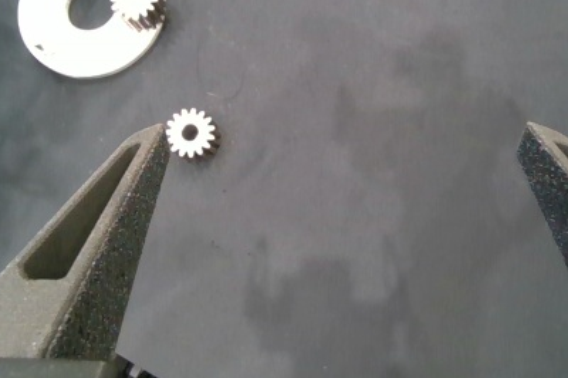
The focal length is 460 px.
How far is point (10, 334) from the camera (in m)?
0.07
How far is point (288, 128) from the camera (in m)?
0.41
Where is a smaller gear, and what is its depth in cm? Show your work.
Position in the image: (192, 135)
Endpoints: (184, 109), (199, 158)
Apparent span = √((199 − 184)² + (158 − 109)²) = 51 px
Physical span ≈ 4.4 cm
Distance = focal length × physical span / apparent span = 460 × 4.4 / 51 = 39.7 cm
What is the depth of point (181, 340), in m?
0.38
